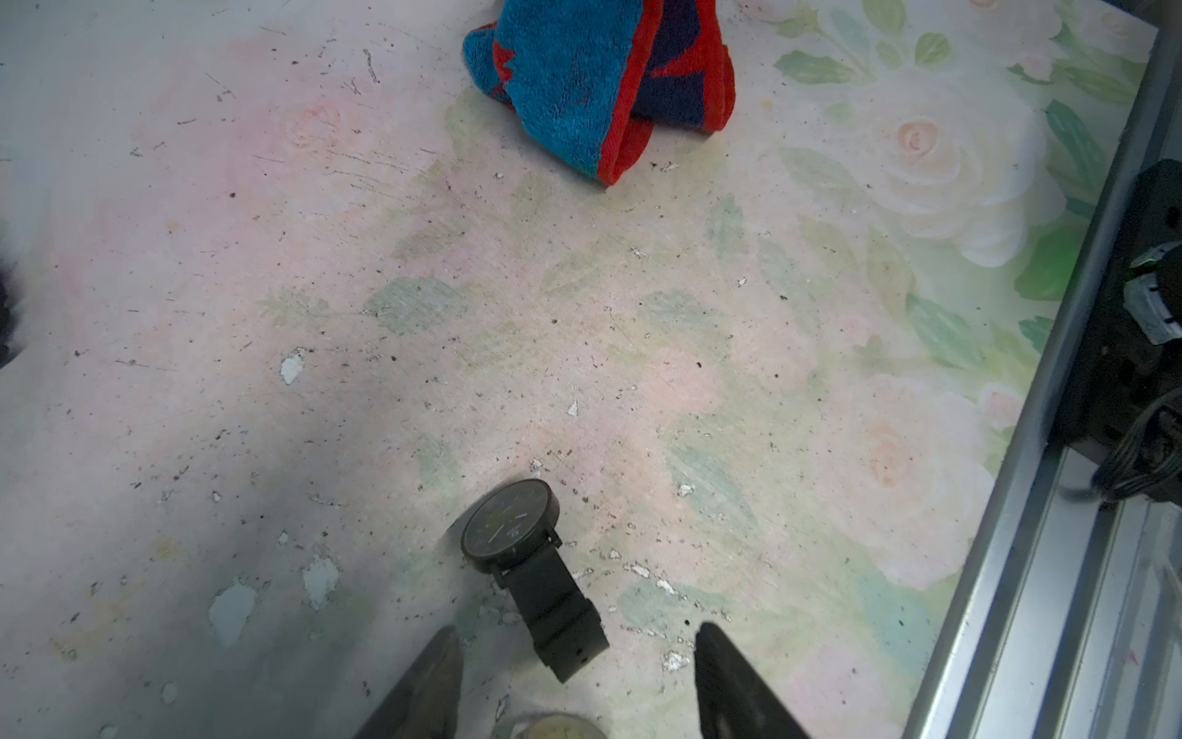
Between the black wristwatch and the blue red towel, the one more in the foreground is the black wristwatch.
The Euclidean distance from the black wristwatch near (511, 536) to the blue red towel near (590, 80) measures 19.7 cm.
